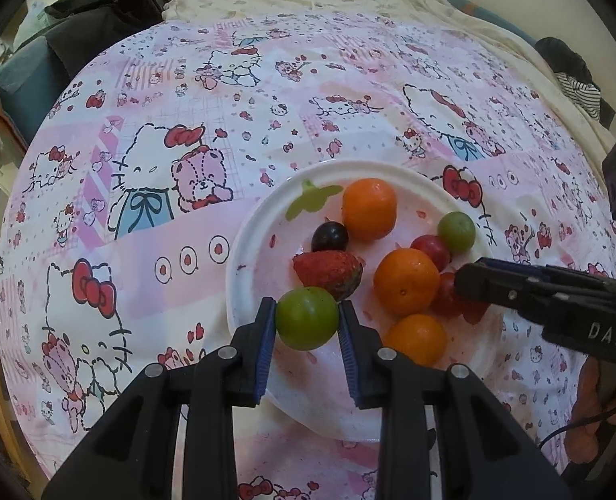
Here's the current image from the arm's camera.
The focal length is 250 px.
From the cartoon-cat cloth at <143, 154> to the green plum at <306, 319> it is 0.21 meters.
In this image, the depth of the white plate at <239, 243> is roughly 0.15 meters.
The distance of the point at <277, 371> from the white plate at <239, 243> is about 0.08 meters.
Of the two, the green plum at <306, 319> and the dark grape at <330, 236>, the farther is the dark grape.
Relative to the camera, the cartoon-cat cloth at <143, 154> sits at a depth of 0.18 meters.
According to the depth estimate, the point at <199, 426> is 0.05 meters from the camera.
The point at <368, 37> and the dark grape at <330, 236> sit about 0.43 meters from each other.
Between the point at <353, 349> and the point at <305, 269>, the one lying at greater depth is the point at <305, 269>.
